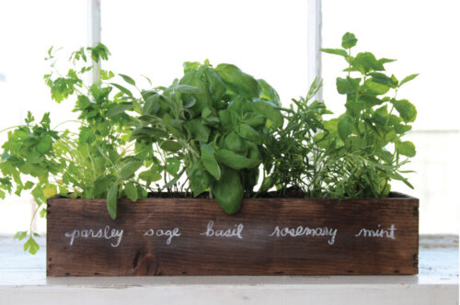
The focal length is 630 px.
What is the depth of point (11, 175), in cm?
89.6
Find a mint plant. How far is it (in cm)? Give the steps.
Pixel: (367, 129)
Edge pixels: (363, 197), (371, 53)
Apparent size = sqrt((371 - 363)^2 + (197 - 53)^2) = 144 px
True size ≈ 20.3 cm
Distance = focal length * true size / apparent size = 630 * 20.3 / 144 = 88.8 cm
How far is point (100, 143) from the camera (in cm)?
90.9
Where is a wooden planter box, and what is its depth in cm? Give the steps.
Pixel: (235, 238)
Edge pixels: (47, 238), (417, 235)
Apparent size = sqrt((417 - 47)^2 + (238 - 235)^2) = 370 px
True size ≈ 50.6 cm
Distance = focal length * true size / apparent size = 630 * 50.6 / 370 = 86.2 cm
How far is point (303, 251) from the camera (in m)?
0.860
